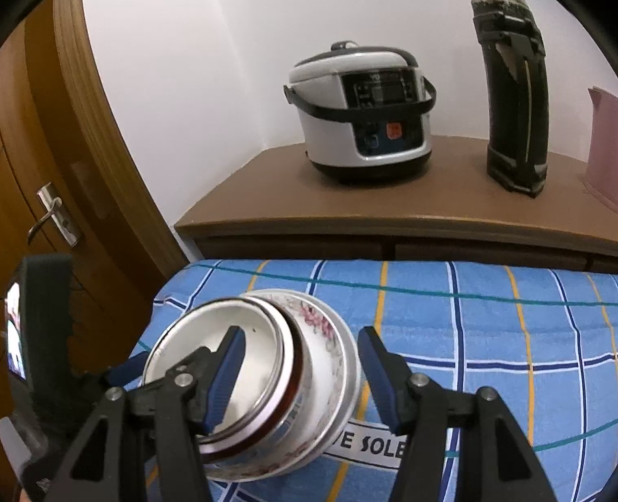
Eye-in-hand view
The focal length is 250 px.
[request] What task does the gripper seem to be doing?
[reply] It seems to be handling a stack of dishes over a cloth-covered surface.
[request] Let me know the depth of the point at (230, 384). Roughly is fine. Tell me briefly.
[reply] Somewhere near 84 mm.
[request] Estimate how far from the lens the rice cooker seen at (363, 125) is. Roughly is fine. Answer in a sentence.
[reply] It's roughly 285 mm from the lens.
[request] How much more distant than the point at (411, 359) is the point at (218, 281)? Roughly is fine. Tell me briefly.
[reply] Looks like 139 mm.
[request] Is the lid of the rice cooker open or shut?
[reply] The lid of the rice cooker is shut.
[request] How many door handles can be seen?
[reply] There is one door handle in view.
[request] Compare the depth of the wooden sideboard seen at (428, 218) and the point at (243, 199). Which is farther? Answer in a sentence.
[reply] That's the point at (243, 199).
